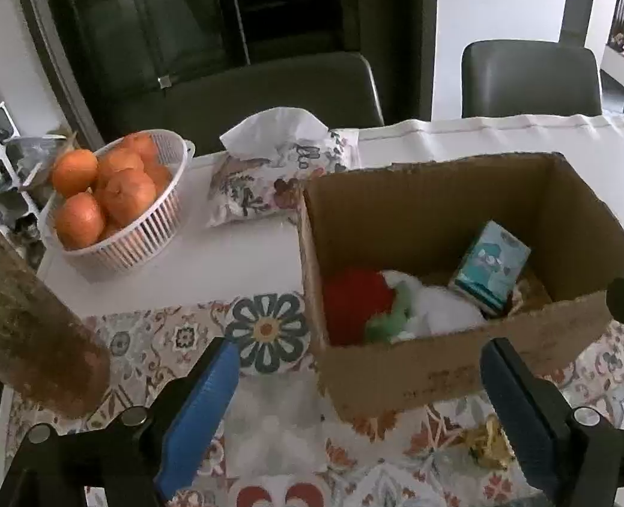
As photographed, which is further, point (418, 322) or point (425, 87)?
point (425, 87)

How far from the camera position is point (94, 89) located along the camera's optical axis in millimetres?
1334

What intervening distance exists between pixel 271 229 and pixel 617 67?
278.1cm

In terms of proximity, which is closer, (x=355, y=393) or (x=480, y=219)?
(x=355, y=393)

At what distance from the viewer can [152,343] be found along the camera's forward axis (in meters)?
0.39

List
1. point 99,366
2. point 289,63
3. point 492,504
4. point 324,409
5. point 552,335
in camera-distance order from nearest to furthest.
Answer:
point 552,335 → point 492,504 → point 324,409 → point 99,366 → point 289,63

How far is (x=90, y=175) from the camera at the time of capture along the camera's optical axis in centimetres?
46.5

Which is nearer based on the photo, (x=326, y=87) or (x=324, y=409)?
(x=324, y=409)

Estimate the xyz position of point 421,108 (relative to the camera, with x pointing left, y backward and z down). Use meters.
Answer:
(-0.452, -1.433, -0.618)

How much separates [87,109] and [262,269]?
1.50 metres

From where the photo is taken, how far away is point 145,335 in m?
0.40

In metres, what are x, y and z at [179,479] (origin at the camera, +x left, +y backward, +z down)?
(0.034, -0.074, 0.055)

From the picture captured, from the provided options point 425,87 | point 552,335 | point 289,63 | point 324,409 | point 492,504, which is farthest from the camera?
point 425,87

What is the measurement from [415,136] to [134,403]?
54.4cm

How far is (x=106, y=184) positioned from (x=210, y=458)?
34.3 centimetres

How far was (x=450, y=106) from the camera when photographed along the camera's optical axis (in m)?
1.43

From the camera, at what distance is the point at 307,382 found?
337 mm

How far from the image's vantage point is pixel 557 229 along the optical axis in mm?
290

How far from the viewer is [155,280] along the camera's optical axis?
1.459 feet

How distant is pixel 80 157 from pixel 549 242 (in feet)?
2.07

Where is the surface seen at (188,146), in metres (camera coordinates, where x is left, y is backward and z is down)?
(0.181, -0.497, -0.152)

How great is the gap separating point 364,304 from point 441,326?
6.4 cm

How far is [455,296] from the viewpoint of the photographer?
30.7cm
